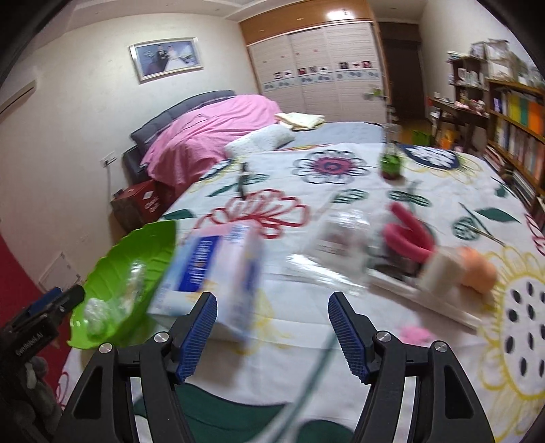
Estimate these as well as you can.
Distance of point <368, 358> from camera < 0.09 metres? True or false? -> true
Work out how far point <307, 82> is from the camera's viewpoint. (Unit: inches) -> approx. 112.8 inches
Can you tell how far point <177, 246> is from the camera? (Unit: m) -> approx. 0.280 metres
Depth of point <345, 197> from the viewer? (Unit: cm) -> approx. 30.2 centimetres
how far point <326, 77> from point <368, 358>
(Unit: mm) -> approx. 3892 millimetres
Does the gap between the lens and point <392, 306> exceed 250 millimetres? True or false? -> false
